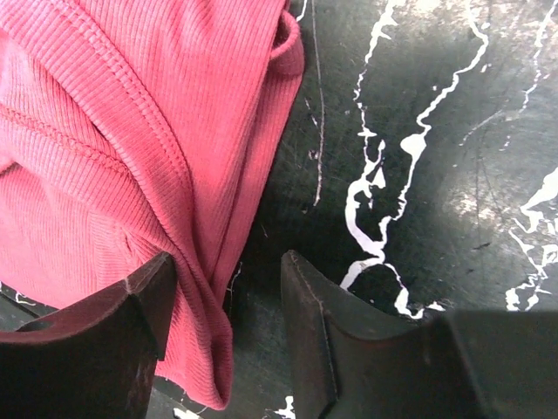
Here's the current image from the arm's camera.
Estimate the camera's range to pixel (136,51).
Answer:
110 mm
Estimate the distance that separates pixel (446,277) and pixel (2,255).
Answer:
203 mm
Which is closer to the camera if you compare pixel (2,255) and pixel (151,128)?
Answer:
Pixel (151,128)
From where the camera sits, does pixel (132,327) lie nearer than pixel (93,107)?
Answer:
Yes
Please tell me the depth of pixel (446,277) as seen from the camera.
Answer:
135 mm
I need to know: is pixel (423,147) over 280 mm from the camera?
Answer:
No
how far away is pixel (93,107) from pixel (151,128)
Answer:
18 mm
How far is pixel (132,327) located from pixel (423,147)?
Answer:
101 mm
